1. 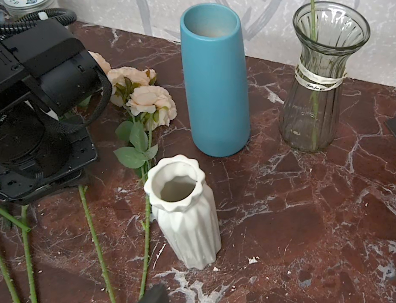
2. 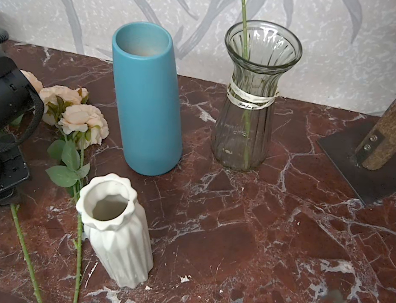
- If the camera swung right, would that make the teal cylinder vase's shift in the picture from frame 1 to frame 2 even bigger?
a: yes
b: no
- a
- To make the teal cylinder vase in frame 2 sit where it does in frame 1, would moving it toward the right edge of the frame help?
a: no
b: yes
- b
